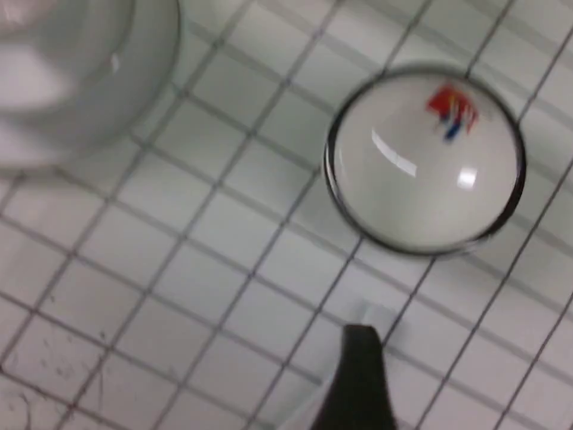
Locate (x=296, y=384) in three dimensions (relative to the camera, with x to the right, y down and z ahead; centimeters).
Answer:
(0.6, 10.4, 33.2)

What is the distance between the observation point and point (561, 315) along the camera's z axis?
1.167 ft

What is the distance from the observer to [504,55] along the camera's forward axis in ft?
1.19

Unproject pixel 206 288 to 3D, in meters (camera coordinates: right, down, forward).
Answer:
(-0.048, 0.044, 0.327)

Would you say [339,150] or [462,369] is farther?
[462,369]

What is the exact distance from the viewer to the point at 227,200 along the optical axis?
331 millimetres

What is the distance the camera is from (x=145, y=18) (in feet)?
0.99

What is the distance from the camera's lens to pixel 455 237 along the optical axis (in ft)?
0.97

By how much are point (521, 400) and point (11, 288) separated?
322 millimetres

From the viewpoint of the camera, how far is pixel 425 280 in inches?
13.56

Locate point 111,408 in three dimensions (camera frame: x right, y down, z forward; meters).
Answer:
(-0.101, 0.113, 0.318)

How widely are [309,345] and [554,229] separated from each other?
0.18 metres

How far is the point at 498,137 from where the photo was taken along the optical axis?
0.31 meters

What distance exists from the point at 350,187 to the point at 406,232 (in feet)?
0.13

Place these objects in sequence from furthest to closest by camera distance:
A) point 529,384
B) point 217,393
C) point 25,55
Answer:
point 529,384 > point 217,393 > point 25,55

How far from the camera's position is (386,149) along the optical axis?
0.33 meters

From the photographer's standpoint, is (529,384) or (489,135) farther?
(529,384)

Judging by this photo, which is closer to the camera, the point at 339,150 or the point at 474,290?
the point at 339,150

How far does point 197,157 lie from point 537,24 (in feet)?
0.81

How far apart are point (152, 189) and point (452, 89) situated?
18.4 centimetres

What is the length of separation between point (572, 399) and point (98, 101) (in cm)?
35.1

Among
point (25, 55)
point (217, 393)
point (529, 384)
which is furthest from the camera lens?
point (529, 384)

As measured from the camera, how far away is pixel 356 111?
29.7 cm
